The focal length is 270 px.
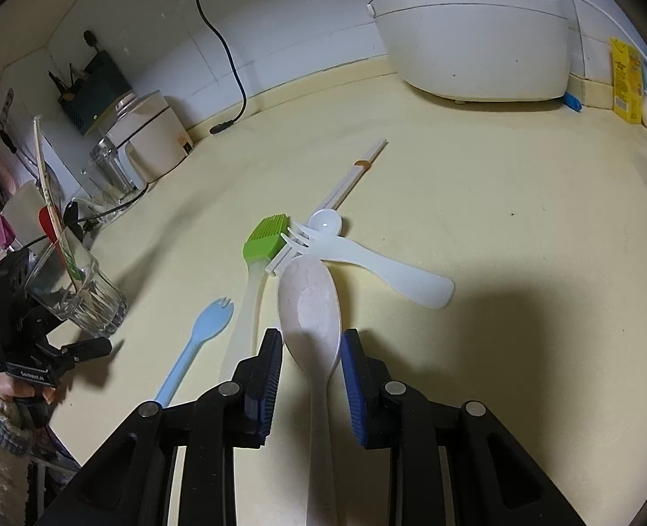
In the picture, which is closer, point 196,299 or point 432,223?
point 432,223

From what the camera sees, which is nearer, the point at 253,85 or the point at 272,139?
the point at 272,139

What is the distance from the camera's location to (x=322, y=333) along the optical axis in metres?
0.14

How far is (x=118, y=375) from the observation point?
17.2cm

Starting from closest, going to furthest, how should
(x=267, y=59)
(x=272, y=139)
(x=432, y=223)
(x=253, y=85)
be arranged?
(x=432, y=223) → (x=272, y=139) → (x=267, y=59) → (x=253, y=85)

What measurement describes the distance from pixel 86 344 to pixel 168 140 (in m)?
0.50

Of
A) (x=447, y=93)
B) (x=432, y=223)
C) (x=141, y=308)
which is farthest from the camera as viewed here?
(x=447, y=93)

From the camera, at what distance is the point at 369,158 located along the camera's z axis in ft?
0.78

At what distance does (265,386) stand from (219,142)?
55.9 cm

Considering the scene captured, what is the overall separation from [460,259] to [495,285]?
27 mm

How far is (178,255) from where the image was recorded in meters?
0.26

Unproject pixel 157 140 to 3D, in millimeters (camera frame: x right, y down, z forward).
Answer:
(-364, -274, 474)

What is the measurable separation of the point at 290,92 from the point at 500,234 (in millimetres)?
556

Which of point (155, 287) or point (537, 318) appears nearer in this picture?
point (537, 318)

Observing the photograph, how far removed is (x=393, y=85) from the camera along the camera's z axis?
1.293ft

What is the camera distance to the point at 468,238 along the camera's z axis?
14.8 centimetres

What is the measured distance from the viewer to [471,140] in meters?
0.21

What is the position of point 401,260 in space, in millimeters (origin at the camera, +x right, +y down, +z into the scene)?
(46, -1, 155)

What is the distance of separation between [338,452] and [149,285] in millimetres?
246

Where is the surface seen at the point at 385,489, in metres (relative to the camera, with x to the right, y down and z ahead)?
(0.027, 0.092, 0.080)

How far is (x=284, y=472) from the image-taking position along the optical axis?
0.10m

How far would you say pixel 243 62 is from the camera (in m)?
0.47

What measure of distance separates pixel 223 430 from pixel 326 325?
0.280 ft
